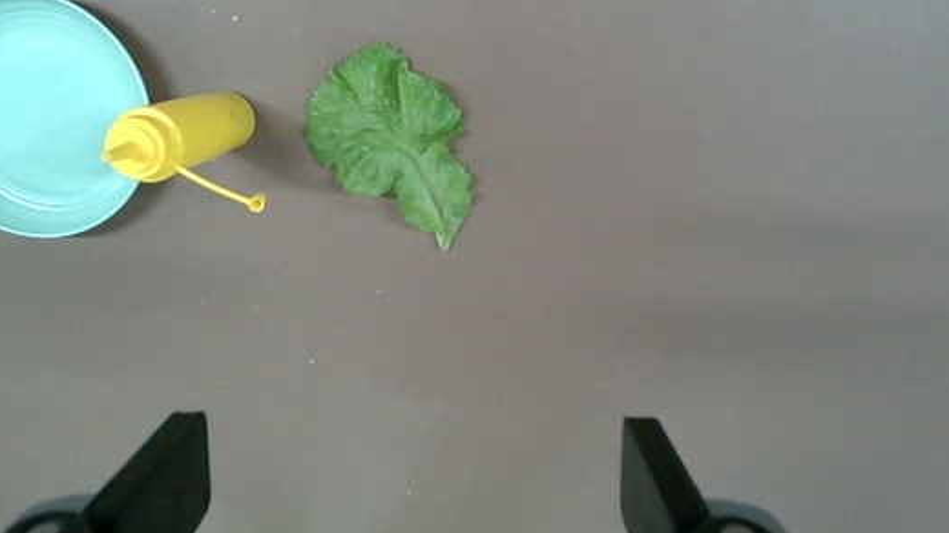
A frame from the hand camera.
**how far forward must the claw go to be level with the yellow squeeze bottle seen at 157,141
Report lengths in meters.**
0.272 m

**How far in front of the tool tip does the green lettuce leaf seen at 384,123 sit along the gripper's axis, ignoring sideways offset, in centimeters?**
40.1 cm

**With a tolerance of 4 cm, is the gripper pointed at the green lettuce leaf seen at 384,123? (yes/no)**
No

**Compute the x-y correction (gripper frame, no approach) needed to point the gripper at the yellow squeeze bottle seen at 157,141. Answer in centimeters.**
17.5 cm left, then 5.0 cm up

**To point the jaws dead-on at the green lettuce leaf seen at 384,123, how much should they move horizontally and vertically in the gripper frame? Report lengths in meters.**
0.051 m left, then 0.056 m up

